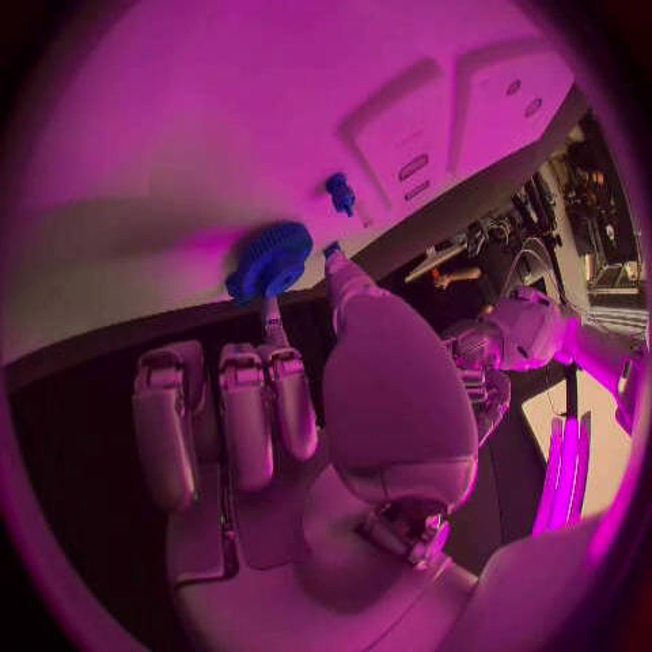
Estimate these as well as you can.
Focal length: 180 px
Operator: Find the depth of pixel (x=326, y=192).
Robot: ~10.6 centimeters
Operator: I want to know how far the blue gear near (x=270, y=260) is from the camera.
Robot: ~12.1 centimeters
Operator: Which is farther from the spot the photo was taken from, pixel (x=321, y=194) or pixel (x=389, y=129)?
Robot: pixel (x=321, y=194)
Operator: Of pixel (x=351, y=238) and pixel (x=213, y=275), is the latter farther from the camera?
Robot: nope
Operator: From the camera, how far is pixel (x=328, y=177)?
Robot: ~9.4 centimeters
Operator: How far off is pixel (x=226, y=238) from whoever took this picture?
Robot: ~9.8 centimeters
